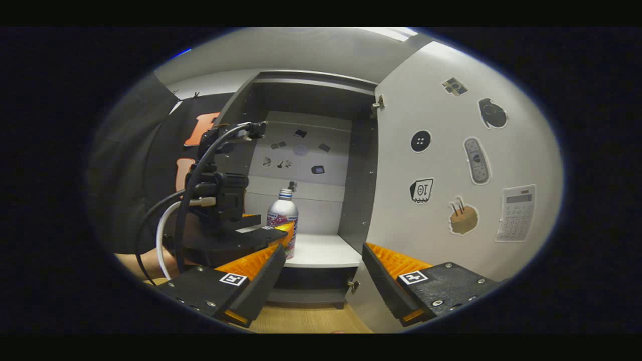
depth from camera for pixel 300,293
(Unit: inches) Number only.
16.7
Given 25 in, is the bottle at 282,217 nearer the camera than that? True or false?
true
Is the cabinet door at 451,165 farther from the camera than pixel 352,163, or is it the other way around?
pixel 352,163
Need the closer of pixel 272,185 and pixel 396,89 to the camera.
pixel 396,89
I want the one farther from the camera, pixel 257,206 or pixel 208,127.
pixel 208,127
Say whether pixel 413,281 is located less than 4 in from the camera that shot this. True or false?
true
